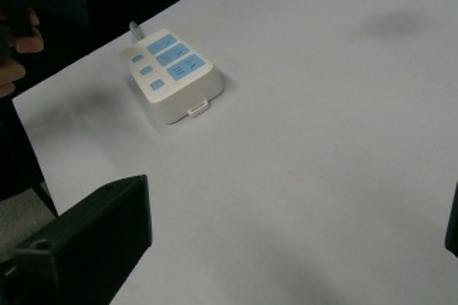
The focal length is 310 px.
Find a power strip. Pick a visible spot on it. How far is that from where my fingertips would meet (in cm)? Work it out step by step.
Where the fingertips would meet: at (290, 179), depth ≈ 11.2 cm
Power strip: at (175, 74), depth ≈ 29.7 cm
Forward = object depth − fingertip depth = 29.7 − 11.2 = 18.5 cm
Right of the fingertips ≈ -9.7 cm
Down from the fingertips ≈ -9.0 cm
Straight-line distance = √(forward² + right² + down²) = √(18.5² + (-9.7)² + (-9.0)²) = 22.7 cm
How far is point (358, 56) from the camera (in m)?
0.275
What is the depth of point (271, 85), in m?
0.286
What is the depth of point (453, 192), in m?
0.172
